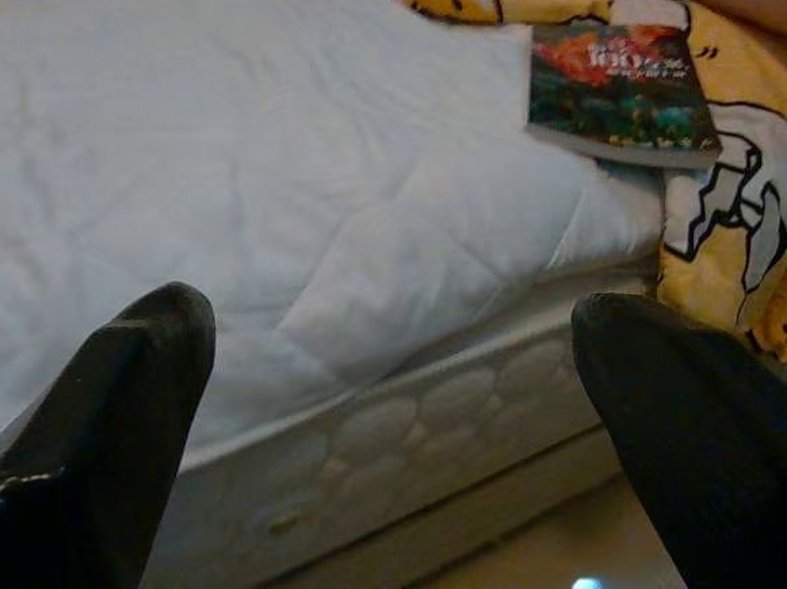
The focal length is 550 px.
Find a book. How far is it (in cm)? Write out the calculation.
Pixel: (619, 75)
Edge pixels: (529, 91), (704, 98)
Span in pixels = sqrt((704 - 529)**2 + (98 - 91)**2) = 175 px
Actual span ~ 14.5 cm
Depth = focal length * actual span / span in pixels = 550 * 14.5 / 175 = 45.6 cm
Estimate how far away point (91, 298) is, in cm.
29.6
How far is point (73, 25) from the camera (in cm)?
52.4
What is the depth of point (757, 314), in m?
0.514
